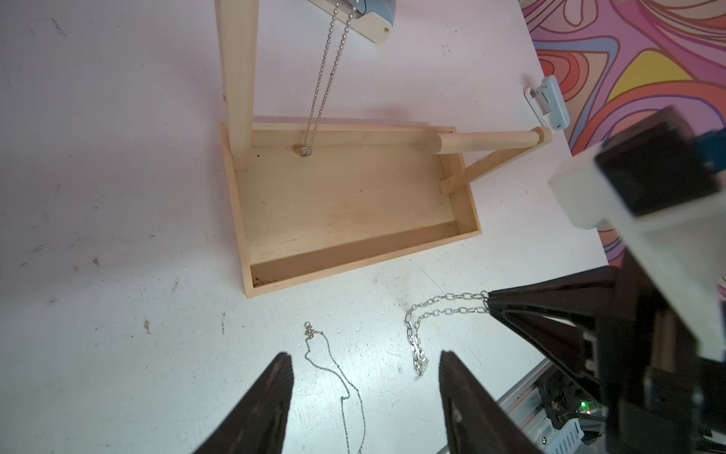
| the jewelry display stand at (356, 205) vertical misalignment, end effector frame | down: 0.037 m |
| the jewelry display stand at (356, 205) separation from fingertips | 0.232 m |
